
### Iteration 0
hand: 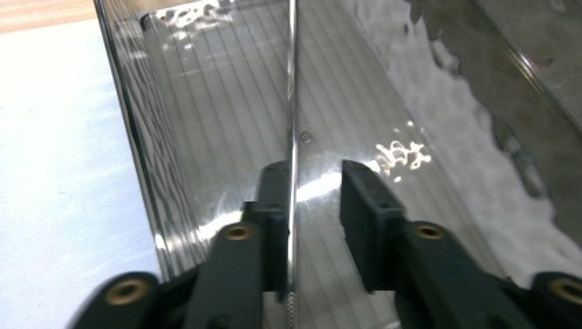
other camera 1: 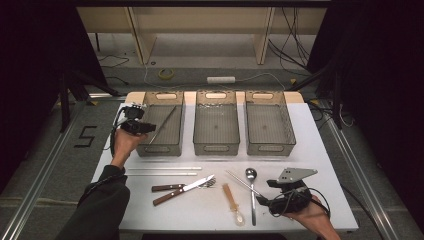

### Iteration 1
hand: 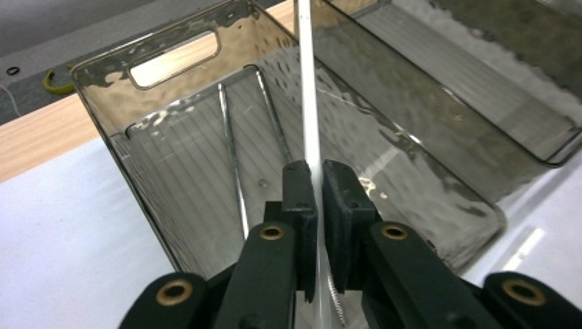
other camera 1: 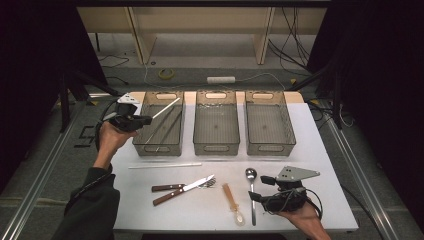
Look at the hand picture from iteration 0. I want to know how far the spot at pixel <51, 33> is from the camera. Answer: 20.0 cm.
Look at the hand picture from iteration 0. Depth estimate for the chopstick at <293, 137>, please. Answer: 18.2 cm.
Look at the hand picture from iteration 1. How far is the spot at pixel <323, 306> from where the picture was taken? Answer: 9.4 cm.
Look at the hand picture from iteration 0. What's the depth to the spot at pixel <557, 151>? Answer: 11.9 cm.
